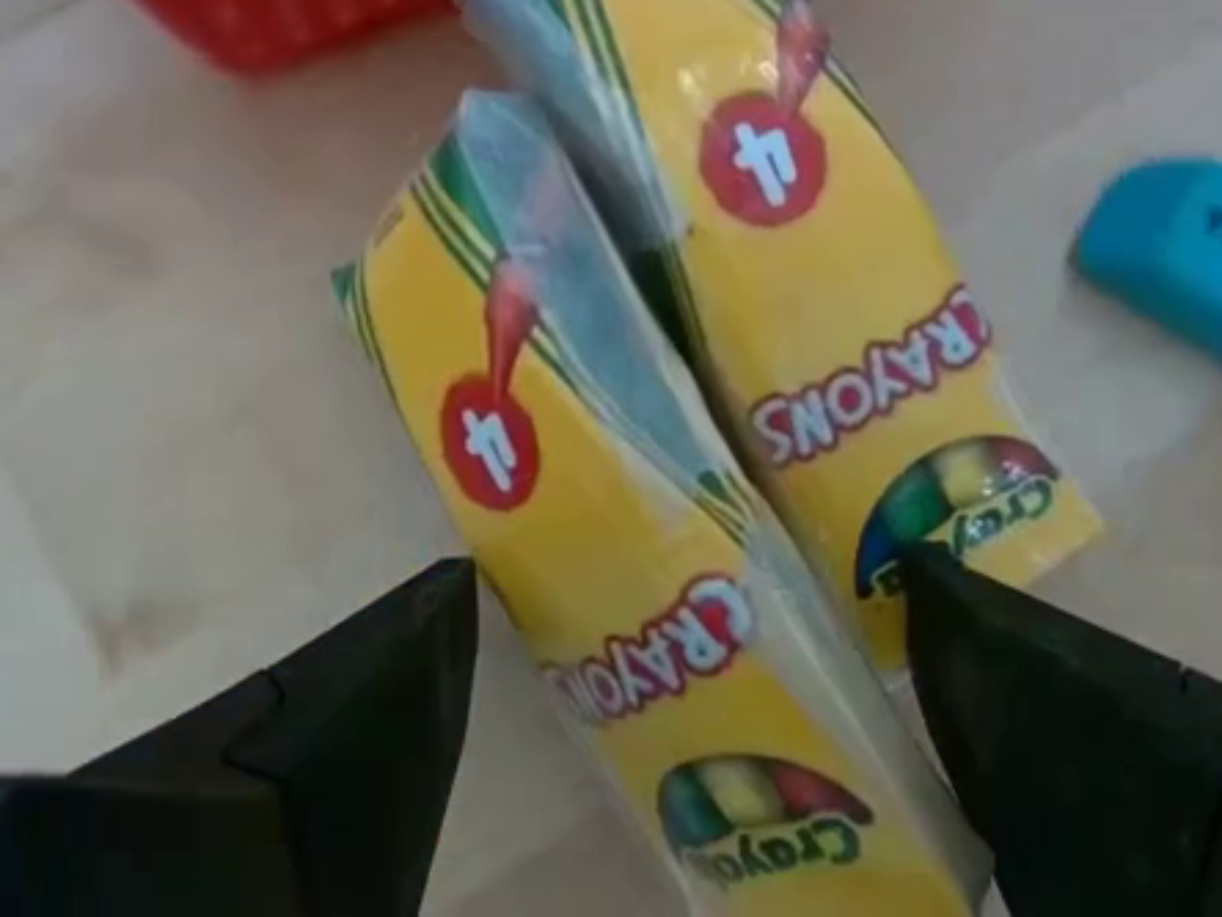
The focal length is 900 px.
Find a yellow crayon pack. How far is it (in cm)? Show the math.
Location: (645, 20)
Edge pixels: (677, 323), (905, 179)
Size in pixels = √((905 - 677)² + (323 - 179)²) = 270 px
Physical size ≈ 2.8 cm
Depth = focal length · physical size / size in pixels = 900 · 2.8 / 270 = 9.3 cm
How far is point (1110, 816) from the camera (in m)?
0.069
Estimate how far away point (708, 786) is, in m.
0.087
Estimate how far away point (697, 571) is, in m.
0.083
